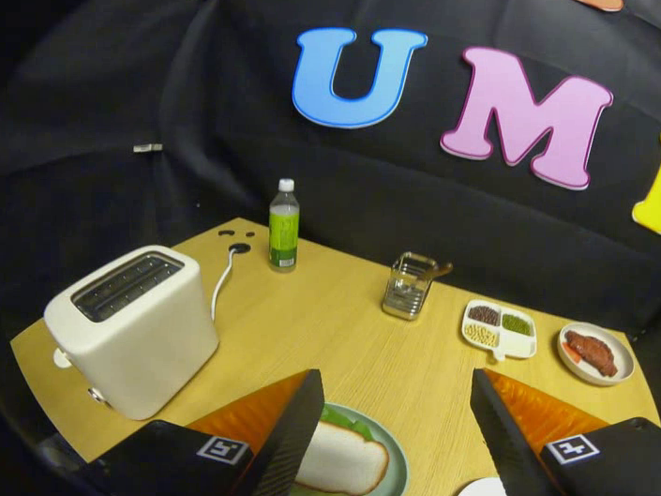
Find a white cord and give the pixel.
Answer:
(214,300)

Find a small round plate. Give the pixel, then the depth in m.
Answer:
(592,374), 0.338 m

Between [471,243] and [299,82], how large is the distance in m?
0.622

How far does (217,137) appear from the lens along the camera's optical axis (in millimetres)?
848

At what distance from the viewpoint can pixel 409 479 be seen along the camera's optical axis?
226mm

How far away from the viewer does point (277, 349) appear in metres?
0.446

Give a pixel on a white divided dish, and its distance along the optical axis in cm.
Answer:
(499, 329), 47.5 cm

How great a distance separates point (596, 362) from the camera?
0.359m

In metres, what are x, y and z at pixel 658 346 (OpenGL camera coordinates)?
(0.897, -0.328, -0.438)

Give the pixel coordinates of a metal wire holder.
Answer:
(409,284)

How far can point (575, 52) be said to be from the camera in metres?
0.359

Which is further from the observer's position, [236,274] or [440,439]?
[236,274]

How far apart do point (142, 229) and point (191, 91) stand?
535 millimetres

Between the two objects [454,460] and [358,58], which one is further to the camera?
[358,58]

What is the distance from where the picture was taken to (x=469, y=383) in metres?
0.385

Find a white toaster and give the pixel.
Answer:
(131,329)

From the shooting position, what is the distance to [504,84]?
475mm

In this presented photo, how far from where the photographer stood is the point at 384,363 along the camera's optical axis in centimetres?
42.9

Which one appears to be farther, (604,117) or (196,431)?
(604,117)

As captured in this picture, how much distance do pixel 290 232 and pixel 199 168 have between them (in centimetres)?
51.6

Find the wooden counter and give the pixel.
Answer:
(359,348)

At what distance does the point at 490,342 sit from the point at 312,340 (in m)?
0.301

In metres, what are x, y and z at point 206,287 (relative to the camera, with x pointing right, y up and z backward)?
(-0.249, -0.085, -0.573)
